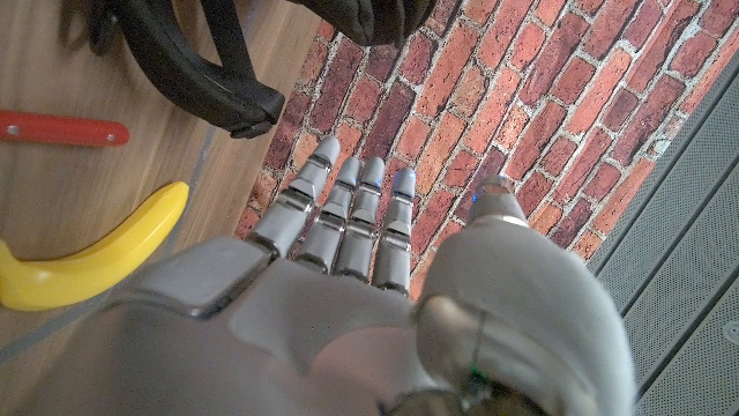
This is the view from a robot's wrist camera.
depth reading for the spot at (564, 32) (cm)	57
closer: the spot at (288, 135) or the spot at (224, 93)	spot at (224, 93)
camera depth of the spot at (634, 143) (cm)	63
lens-to-spot at (628, 58) distance (cm)	58
the spot at (374, 81) depth (from camera) (cm)	58
the spot at (431, 142) depth from viewpoint (cm)	62
